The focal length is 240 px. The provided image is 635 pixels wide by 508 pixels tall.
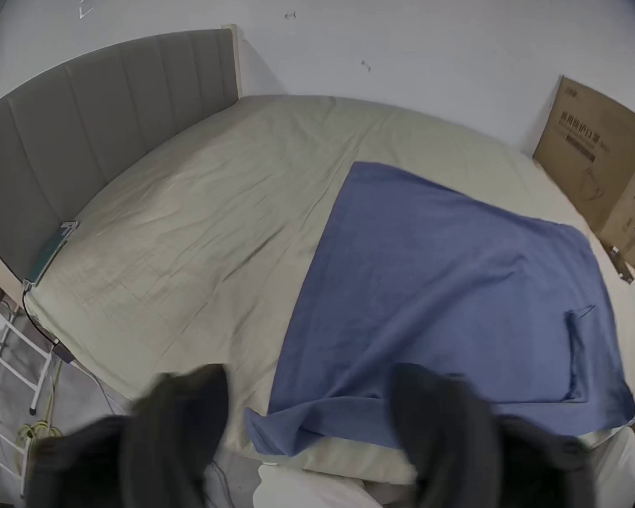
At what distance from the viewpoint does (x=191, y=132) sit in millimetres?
622

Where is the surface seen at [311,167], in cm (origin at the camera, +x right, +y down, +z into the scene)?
(-1.1, -16.7, 44.4)

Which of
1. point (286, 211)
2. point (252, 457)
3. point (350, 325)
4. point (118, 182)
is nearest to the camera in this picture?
point (252, 457)

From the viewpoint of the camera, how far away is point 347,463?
0.15 m

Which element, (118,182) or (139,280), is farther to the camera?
(118,182)

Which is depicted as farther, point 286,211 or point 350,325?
point 286,211

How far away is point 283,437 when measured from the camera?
0.15 meters

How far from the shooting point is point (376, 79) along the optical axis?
85.0 cm

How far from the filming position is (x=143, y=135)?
510 millimetres

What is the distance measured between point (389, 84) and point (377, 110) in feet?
0.72

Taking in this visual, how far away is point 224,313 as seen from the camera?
0.771 feet

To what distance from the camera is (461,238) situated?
33.6 centimetres

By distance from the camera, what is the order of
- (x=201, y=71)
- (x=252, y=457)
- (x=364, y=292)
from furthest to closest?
(x=201, y=71), (x=364, y=292), (x=252, y=457)

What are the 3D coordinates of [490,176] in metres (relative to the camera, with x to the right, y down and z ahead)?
(0.467, -0.215, 0.516)

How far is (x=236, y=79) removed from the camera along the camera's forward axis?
89.0 cm

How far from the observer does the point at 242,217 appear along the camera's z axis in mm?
340

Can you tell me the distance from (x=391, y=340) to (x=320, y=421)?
0.11 metres

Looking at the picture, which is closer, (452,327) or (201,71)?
(452,327)

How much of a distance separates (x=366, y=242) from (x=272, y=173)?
0.763ft

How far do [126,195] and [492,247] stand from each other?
70.8cm

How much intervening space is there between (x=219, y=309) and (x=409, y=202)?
1.103ft

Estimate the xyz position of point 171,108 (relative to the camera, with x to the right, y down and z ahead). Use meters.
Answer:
(-0.457, -0.471, 0.575)

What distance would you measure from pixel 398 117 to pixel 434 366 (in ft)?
2.81
